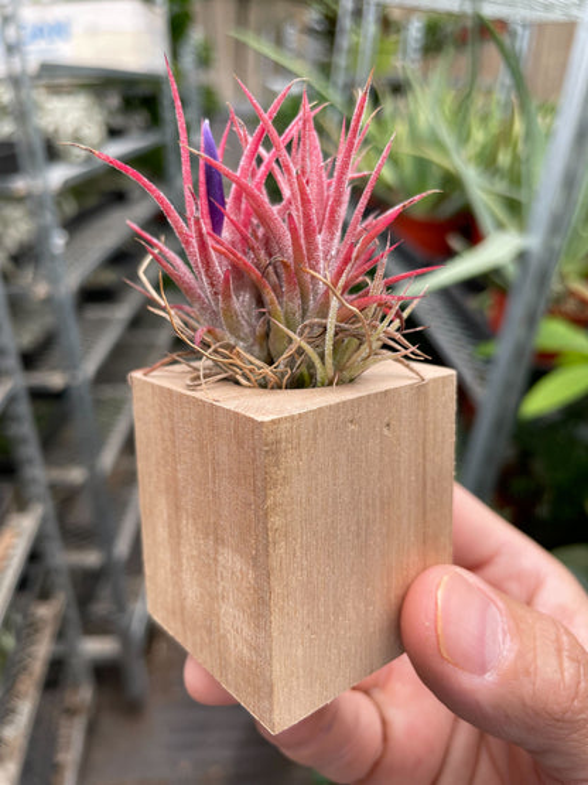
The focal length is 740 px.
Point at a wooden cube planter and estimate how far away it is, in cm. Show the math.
Location: (293, 524)
Edge pixels: (225, 685), (383, 362)
Size in pixels = √((383 - 225)² + (685 - 362)²) = 360 px
True size ≈ 6.8 cm
Depth = focal length × true size / size in pixels = 740 × 6.8 / 360 = 14.0 cm
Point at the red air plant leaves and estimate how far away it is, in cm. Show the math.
Location: (280, 252)
Edge pixels: (170, 71), (339, 382)
Size in pixels = √((339 - 170)² + (382 - 71)²) = 354 px
True size ≈ 6.6 cm
Depth = focal length × true size / size in pixels = 740 × 6.6 / 354 = 13.8 cm
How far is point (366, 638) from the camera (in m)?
0.150
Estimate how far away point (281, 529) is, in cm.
13.0
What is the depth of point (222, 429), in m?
0.132
